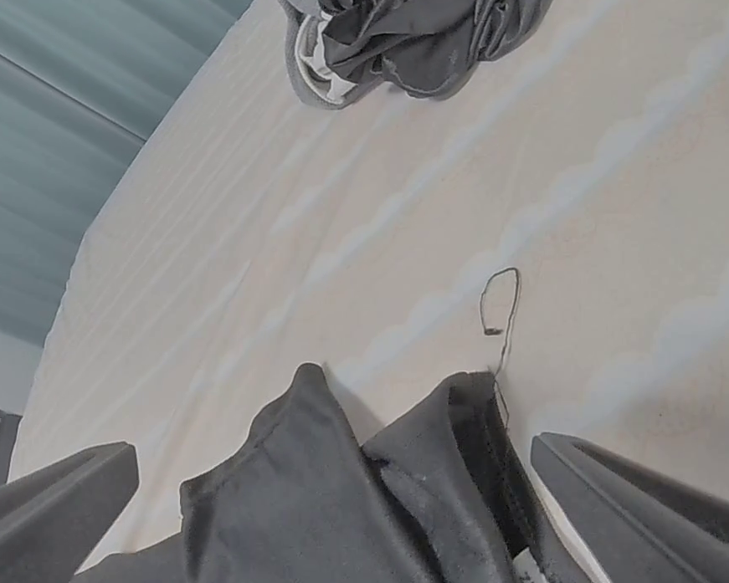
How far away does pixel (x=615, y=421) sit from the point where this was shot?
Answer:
roughly 13.7 centimetres
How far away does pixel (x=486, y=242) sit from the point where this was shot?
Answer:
roughly 20.2 centimetres
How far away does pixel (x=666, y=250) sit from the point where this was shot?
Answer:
roughly 14.2 centimetres
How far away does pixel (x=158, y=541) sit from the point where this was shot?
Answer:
roughly 29.0 centimetres
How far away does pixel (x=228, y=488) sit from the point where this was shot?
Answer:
roughly 24.0 centimetres
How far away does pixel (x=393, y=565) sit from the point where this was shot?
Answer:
roughly 15.1 centimetres
